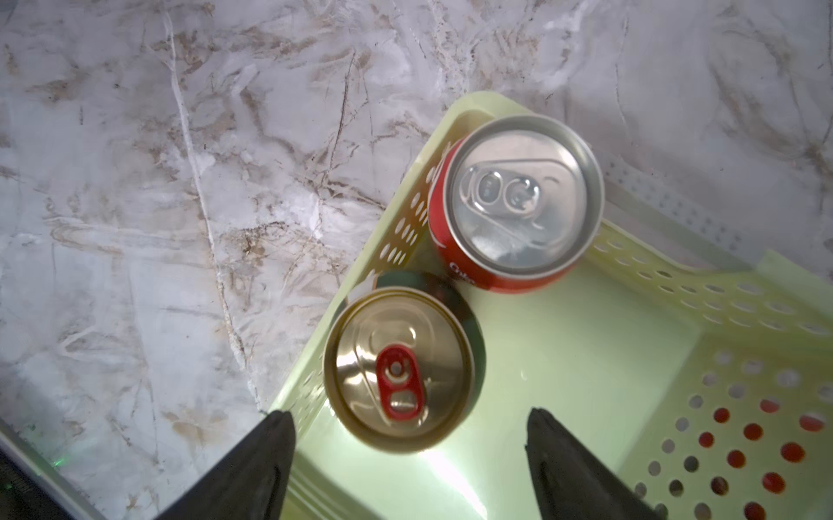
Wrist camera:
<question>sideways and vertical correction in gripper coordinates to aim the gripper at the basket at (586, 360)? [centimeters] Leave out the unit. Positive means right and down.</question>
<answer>[12.0, 6.0]</answer>
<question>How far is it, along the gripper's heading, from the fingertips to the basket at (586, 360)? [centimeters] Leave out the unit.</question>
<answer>8.9</answer>
